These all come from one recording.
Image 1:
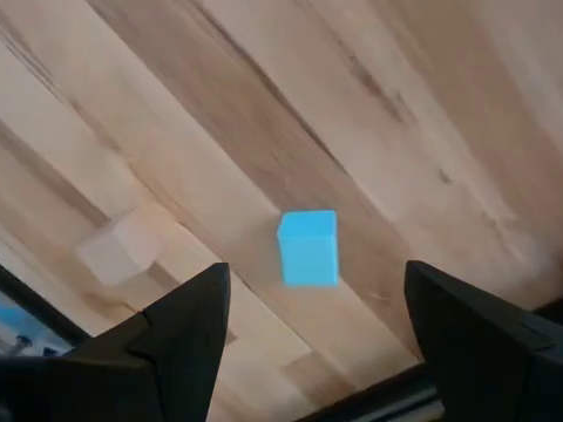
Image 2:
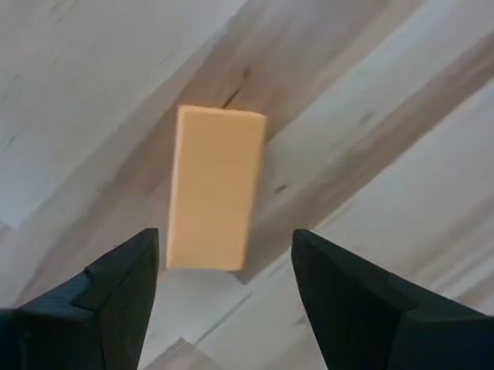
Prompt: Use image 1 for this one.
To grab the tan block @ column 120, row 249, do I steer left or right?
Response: left

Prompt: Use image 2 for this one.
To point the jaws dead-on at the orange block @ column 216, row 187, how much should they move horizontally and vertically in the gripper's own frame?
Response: left by 5 millimeters, up by 15 millimeters

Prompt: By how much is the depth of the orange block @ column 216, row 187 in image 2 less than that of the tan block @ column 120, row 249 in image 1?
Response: 90 millimeters

